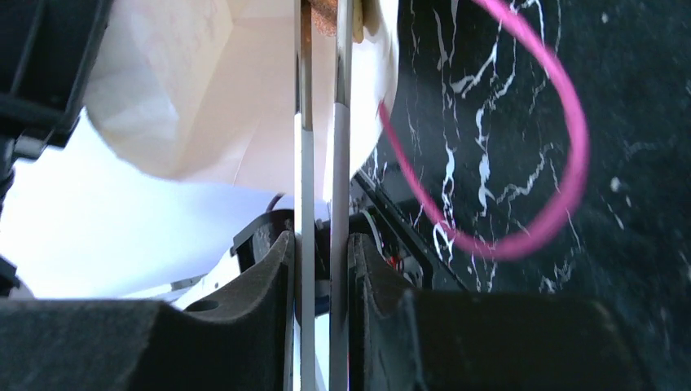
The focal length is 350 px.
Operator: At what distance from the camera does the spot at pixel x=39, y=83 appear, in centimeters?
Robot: 17.2 centimeters
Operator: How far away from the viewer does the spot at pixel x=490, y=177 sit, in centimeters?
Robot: 18.2 centimeters
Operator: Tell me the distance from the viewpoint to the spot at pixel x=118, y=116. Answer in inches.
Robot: 7.9 inches
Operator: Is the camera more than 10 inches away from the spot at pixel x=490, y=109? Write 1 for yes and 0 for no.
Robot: 0
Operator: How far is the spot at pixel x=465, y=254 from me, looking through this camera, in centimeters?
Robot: 22.5 centimeters
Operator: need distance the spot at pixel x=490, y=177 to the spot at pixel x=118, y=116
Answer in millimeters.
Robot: 210 millimeters
